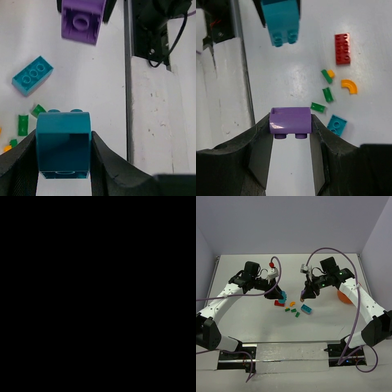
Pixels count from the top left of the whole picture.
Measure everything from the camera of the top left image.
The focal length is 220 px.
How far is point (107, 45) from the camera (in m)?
0.472
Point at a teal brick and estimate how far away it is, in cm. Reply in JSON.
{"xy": [63, 145], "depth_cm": 12.7}
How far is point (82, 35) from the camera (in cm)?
18.5
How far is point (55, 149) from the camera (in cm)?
12.8
